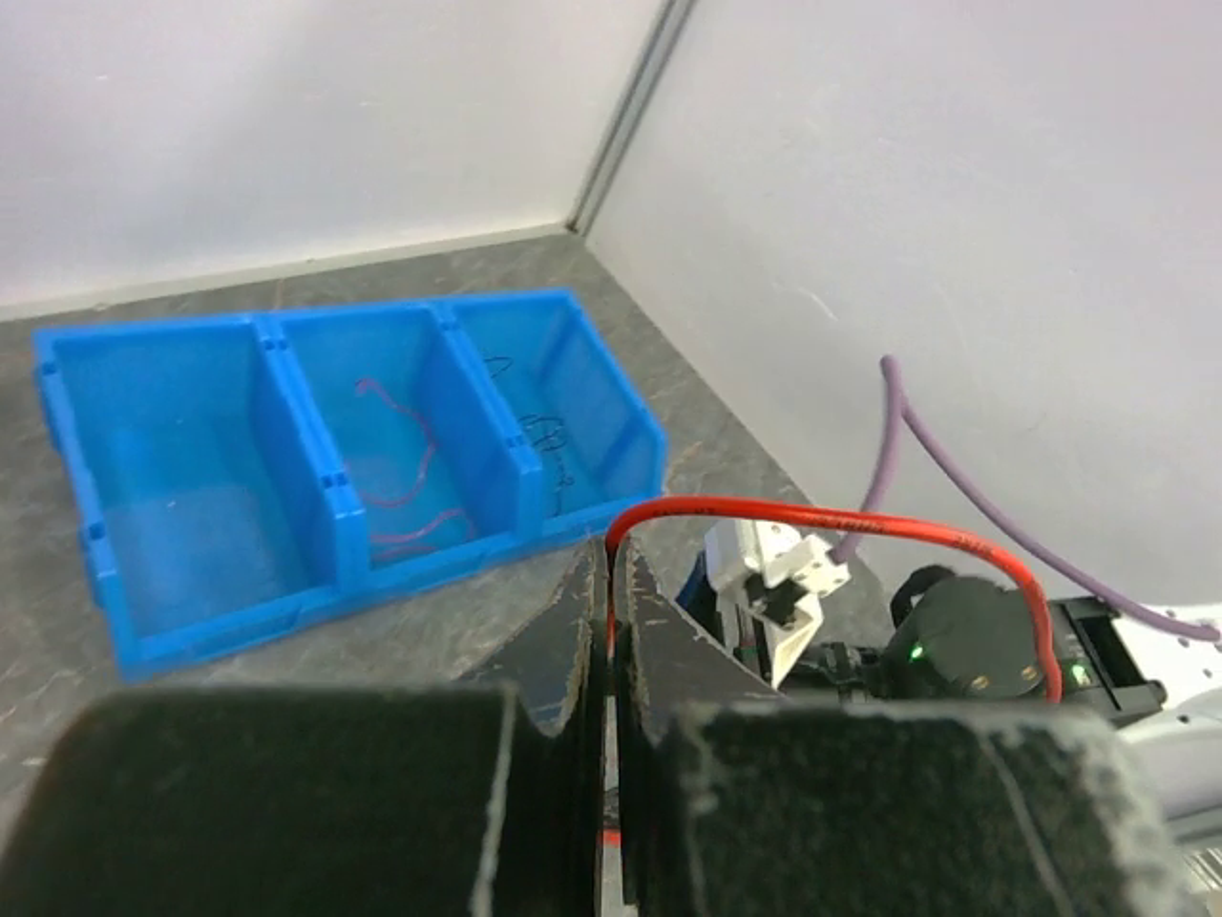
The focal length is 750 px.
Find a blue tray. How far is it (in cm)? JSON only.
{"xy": [281, 472], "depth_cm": 60.5}
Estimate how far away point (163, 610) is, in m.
0.539
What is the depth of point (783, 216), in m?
0.867
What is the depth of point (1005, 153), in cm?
69.0
